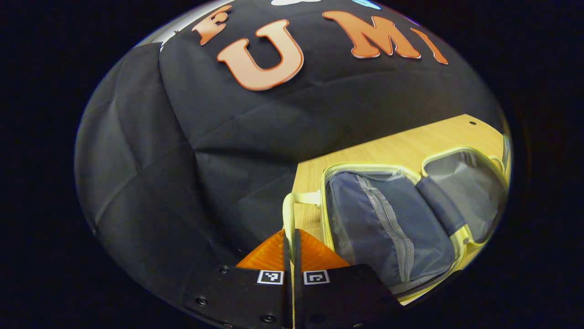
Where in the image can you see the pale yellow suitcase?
[461,235]

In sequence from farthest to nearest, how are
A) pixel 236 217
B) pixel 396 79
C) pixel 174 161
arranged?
pixel 236 217 > pixel 174 161 > pixel 396 79

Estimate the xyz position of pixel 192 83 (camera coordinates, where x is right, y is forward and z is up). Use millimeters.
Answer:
(-454, 443, 431)

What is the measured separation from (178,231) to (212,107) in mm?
586

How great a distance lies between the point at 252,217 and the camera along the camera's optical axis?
62.7cm

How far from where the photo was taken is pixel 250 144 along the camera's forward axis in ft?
1.935

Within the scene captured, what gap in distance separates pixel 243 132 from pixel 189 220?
0.475 m

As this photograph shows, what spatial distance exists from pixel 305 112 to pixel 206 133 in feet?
1.435

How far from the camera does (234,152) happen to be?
0.603 metres

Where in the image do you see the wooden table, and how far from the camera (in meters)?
(402,148), 0.431 meters

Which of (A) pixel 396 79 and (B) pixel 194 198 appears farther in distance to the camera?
(B) pixel 194 198

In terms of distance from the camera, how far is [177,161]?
1.604ft

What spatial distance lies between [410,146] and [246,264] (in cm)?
61.6

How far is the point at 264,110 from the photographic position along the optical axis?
52.2 cm

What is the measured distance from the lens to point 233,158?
2.012ft

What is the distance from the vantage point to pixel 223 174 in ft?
2.013

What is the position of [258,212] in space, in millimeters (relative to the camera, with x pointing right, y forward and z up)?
(-150, 623, -235)

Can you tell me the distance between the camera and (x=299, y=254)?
0.298 feet
